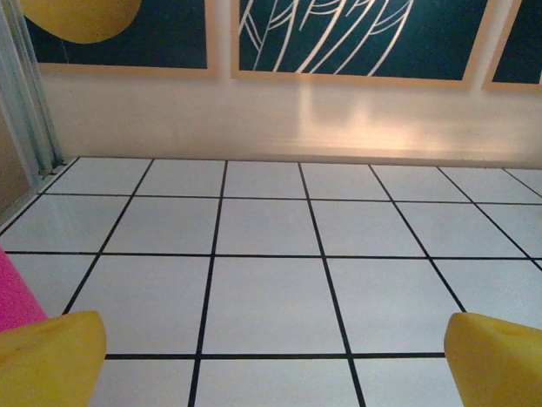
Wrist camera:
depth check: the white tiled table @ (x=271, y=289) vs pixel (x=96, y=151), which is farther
Pixel (x=96, y=151)
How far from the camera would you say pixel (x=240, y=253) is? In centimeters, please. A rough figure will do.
Approx. 31 cm
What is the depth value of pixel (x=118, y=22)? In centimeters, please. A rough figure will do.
Approx. 42 cm
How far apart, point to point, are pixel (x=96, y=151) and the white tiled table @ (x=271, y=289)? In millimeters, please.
Approx. 361 mm
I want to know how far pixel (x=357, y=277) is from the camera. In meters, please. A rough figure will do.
Approx. 0.29 m
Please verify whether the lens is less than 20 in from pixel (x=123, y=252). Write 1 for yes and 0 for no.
1
